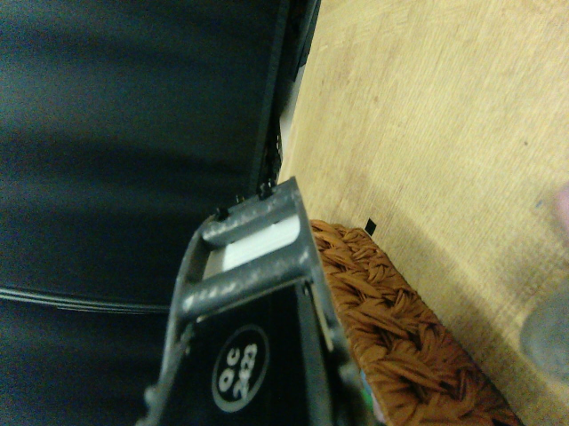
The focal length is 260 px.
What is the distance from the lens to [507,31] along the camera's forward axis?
0.456 feet

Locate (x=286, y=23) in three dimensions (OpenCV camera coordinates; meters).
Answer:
(0.020, -0.289, 0.445)

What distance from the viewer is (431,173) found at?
0.593 feet

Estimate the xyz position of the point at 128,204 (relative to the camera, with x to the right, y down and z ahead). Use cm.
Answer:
(-28.5, 2.6, 50.2)

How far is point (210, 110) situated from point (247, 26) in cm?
15.3

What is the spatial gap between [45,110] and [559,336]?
0.63 m

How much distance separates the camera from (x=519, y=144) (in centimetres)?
13.0

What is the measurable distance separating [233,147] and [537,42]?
1.425 ft

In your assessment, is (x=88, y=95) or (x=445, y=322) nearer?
(x=445, y=322)

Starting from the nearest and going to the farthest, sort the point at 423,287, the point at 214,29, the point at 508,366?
the point at 508,366, the point at 423,287, the point at 214,29

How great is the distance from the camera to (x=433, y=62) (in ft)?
0.62

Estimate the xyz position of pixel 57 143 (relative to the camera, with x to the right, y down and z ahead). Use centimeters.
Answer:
(-38.0, -8.4, 44.4)

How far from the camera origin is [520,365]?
0.385ft

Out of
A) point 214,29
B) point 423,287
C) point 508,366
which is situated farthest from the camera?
point 214,29

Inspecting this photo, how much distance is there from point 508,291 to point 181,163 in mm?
480

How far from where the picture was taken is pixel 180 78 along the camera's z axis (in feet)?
1.45

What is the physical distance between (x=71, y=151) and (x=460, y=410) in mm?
583

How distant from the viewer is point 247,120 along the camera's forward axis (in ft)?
1.60

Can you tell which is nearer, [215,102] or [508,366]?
[508,366]

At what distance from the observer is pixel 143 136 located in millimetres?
463

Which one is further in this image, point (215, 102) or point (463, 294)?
point (215, 102)

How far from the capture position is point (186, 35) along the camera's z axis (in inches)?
16.60

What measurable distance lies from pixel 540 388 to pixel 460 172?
0.11m
